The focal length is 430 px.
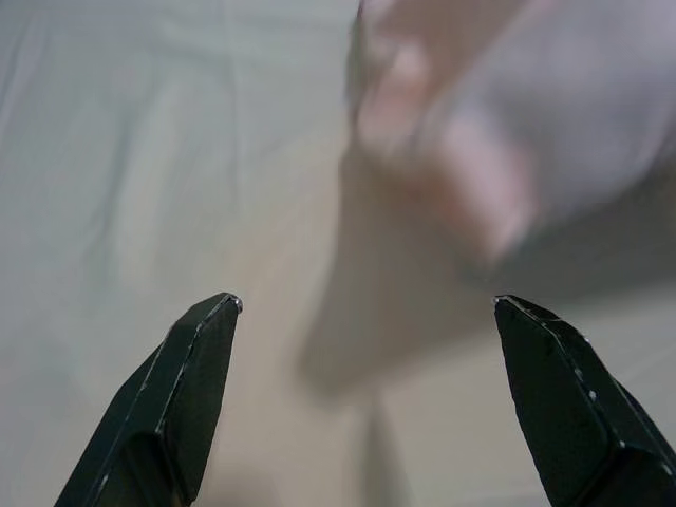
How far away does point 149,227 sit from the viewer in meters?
0.258

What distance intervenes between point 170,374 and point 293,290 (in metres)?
0.138

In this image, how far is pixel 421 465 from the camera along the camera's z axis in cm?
15.6

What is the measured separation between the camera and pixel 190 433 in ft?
0.248

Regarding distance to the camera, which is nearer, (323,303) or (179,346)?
(179,346)

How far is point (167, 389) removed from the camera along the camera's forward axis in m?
0.071

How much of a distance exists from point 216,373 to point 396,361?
100mm

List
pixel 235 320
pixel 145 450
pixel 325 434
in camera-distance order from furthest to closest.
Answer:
pixel 325 434 → pixel 235 320 → pixel 145 450

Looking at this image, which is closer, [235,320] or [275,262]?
[235,320]

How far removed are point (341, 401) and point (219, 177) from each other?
0.512ft

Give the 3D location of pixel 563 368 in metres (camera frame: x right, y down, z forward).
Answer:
(0.040, 0.021, 0.077)

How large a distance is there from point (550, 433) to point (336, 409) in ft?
0.343

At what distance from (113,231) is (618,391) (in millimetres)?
270

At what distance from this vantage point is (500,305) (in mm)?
105

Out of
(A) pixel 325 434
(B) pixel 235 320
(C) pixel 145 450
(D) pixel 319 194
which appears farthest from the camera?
(D) pixel 319 194

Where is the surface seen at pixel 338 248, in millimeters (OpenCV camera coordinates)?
(-2, -2, 223)

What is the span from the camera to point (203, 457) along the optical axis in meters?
0.081

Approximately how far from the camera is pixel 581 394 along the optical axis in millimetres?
72

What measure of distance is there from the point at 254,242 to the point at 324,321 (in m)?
0.069

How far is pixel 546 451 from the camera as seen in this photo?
0.081 m

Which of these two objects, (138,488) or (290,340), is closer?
(138,488)

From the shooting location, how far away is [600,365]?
0.247 ft

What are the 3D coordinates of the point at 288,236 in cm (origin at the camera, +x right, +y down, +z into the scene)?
(-2.9, -0.9, 23.6)
